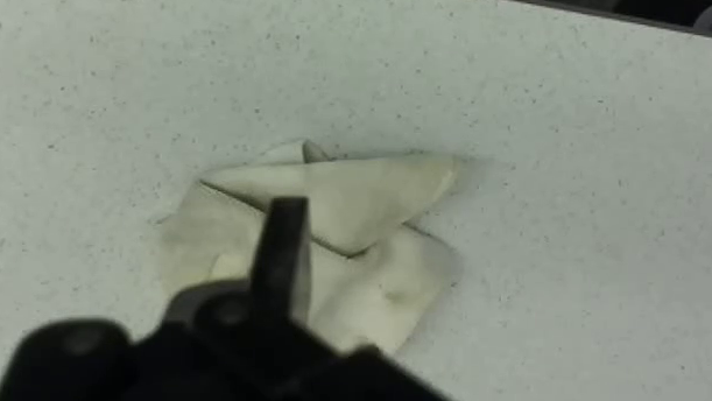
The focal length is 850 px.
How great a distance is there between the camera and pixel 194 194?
433 mm

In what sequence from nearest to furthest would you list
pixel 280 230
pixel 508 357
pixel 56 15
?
pixel 280 230 → pixel 56 15 → pixel 508 357

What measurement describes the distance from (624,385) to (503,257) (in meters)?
0.146

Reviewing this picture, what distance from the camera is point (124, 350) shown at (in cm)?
11.2

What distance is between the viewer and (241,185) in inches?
17.39

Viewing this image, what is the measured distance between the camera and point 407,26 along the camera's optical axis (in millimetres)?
447

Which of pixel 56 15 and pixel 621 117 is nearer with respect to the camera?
pixel 56 15

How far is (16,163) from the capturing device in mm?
431

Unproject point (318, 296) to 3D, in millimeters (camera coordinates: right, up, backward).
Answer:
(-20, -52, -475)

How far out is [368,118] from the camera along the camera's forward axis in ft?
1.524

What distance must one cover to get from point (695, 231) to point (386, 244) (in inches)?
8.45

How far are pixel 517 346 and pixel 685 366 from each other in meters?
0.132

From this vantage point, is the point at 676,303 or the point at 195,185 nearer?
the point at 195,185

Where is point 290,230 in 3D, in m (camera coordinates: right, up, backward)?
(-0.011, -0.005, -0.145)

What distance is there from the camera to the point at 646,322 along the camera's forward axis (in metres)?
0.574

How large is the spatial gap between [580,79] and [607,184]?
7.3cm

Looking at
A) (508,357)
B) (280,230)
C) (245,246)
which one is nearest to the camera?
(280,230)

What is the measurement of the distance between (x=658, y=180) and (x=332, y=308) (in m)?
0.217

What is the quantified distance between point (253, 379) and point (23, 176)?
0.367 meters

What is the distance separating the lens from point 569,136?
1.636 feet

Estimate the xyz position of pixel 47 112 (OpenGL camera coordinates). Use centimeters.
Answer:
(-15.3, 4.4, -42.4)

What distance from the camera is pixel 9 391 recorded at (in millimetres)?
103

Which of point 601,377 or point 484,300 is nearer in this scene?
point 484,300
